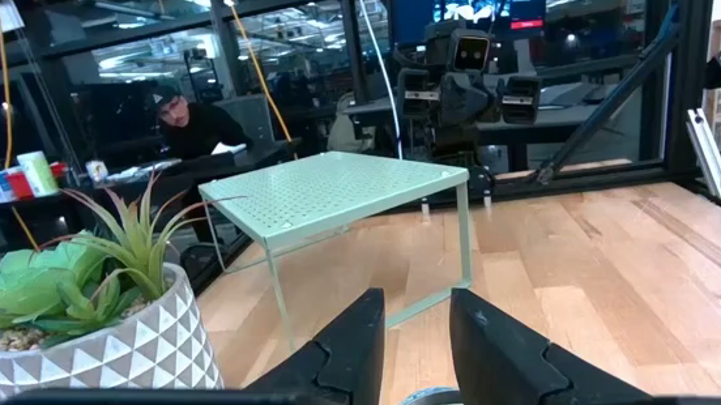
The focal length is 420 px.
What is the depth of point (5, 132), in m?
2.950
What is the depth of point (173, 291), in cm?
29.6
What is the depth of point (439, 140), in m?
0.592
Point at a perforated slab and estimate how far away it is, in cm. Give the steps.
Pixel: (327, 190)
Opposite edges: (230, 218), (439, 164)
Apparent span = sqrt((439 - 230)**2 + (218 - 164)**2) = 216 px
Physical span ~ 22.6 cm
Depth = focal length * physical span / apparent span = 420 * 22.6 / 216 = 43.9 cm
